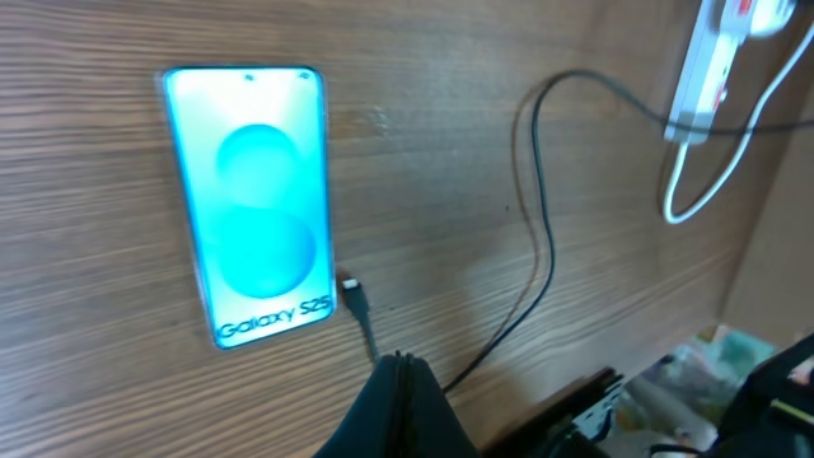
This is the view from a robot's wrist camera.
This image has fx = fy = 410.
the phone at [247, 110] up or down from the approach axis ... up
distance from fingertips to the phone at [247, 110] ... 15 centimetres
